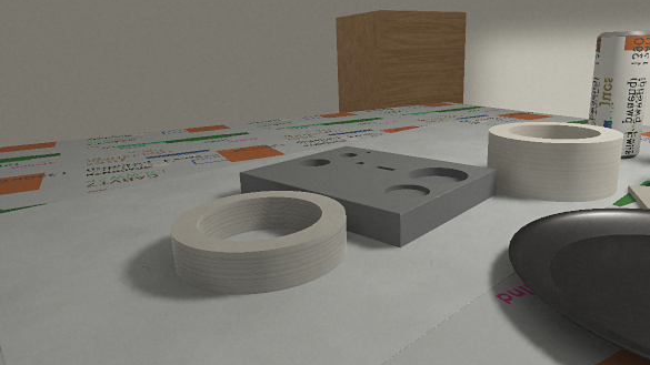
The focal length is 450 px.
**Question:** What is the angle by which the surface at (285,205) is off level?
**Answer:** approx. 90 degrees

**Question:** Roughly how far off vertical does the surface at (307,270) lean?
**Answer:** approx. 0 degrees

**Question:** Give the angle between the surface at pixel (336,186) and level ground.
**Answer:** approx. 0 degrees

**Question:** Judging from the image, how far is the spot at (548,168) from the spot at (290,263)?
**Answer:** approx. 22.9 cm

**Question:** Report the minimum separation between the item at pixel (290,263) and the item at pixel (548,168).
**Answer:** approx. 16.3 cm

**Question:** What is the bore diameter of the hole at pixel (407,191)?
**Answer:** approx. 3.3 cm

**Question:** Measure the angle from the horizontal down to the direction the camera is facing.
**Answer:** approx. 16 degrees

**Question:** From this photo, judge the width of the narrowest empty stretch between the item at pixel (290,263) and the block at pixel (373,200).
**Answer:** approx. 0.5 cm

